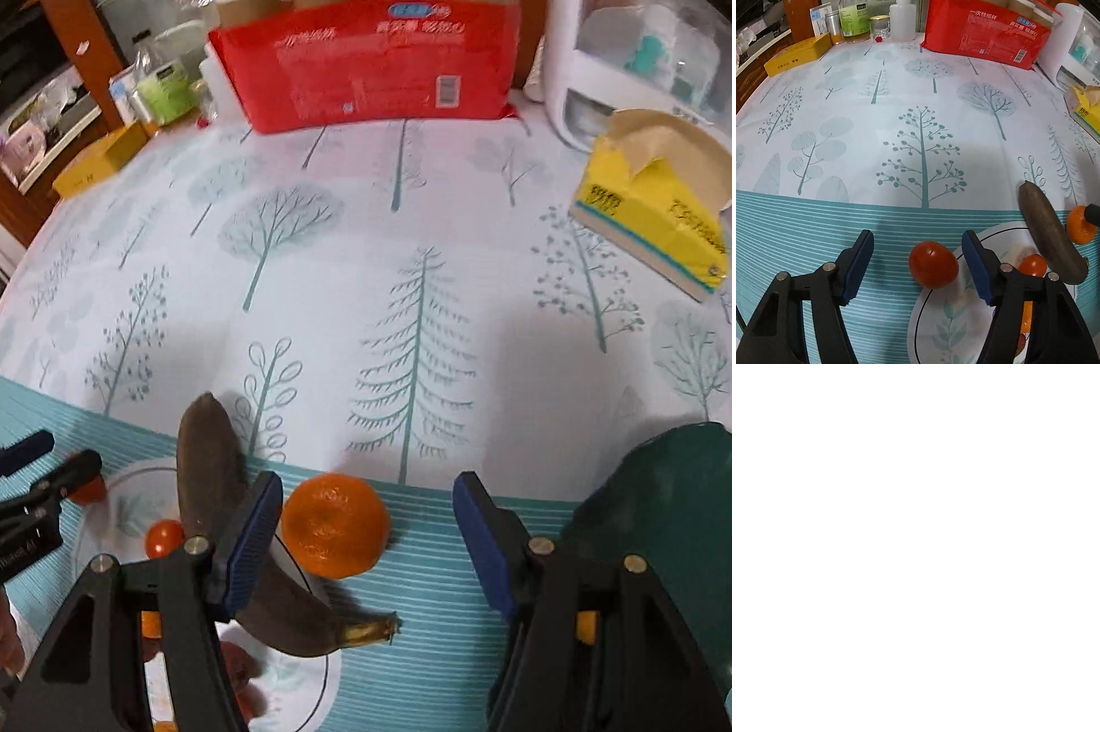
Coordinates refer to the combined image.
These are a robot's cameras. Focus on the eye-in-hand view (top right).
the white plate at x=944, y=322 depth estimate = 10.6 centimeters
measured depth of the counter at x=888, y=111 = 19.5 centimeters
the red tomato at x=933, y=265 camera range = 10.3 centimeters
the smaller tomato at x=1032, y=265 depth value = 10.7 centimeters
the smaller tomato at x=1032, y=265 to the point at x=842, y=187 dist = 18.4 centimeters
